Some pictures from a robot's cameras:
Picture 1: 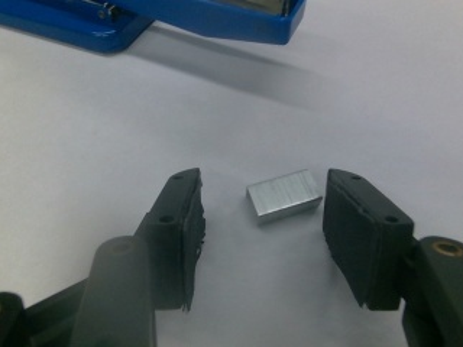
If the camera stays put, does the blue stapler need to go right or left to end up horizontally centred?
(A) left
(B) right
(B) right
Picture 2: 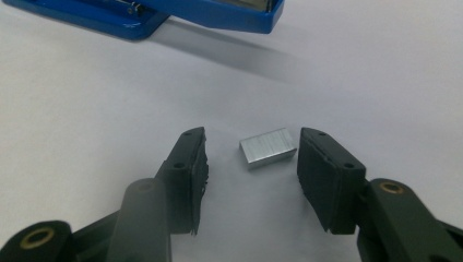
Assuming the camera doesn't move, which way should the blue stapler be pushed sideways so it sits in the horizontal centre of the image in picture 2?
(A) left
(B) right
(B) right
